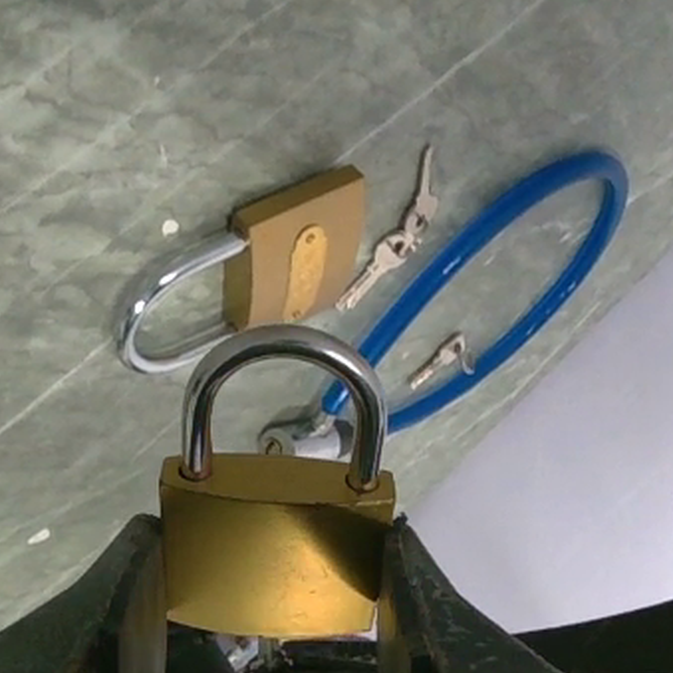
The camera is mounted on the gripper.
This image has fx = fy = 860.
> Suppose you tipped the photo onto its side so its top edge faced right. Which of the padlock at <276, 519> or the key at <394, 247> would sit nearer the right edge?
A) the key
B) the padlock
A
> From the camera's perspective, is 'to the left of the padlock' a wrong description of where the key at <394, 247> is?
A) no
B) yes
B
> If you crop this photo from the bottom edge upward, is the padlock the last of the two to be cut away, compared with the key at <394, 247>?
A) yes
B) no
B
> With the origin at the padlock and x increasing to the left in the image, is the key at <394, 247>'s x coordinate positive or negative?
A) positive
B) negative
B
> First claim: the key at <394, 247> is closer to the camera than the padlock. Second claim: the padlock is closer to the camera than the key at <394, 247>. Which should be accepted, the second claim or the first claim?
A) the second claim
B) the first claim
A
